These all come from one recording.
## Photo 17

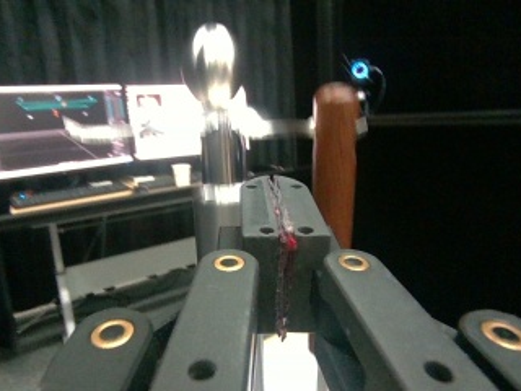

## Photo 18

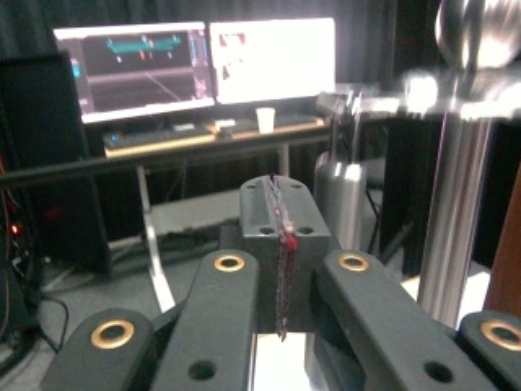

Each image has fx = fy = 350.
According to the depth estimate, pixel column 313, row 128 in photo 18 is 1.3 metres from the camera.
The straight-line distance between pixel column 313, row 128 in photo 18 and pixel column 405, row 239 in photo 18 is 0.8 metres.
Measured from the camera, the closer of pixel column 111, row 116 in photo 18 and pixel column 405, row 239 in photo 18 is pixel column 111, row 116 in photo 18.
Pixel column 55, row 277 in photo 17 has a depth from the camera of 1.5 metres.
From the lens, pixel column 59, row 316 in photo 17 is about 1.9 metres away.
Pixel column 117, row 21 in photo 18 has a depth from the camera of 1.7 metres.
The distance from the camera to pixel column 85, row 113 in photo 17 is 1.4 metres.
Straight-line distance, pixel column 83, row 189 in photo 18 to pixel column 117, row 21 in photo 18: 0.8 metres.
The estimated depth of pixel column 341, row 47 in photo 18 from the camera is 2.2 metres.
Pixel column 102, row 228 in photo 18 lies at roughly 1.6 metres from the camera.
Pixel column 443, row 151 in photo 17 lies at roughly 1.3 metres from the camera.
